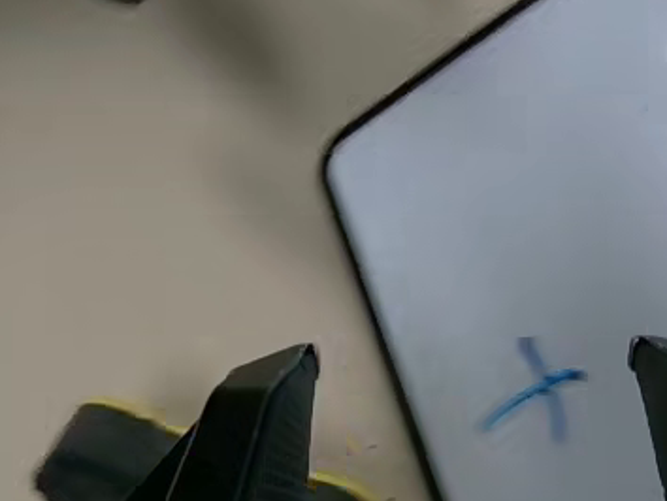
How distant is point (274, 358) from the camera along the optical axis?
93mm

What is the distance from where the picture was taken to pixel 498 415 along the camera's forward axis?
175 mm

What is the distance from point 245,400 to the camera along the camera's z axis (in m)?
0.079

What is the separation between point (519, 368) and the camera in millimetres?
172

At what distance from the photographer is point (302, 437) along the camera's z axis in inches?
3.46
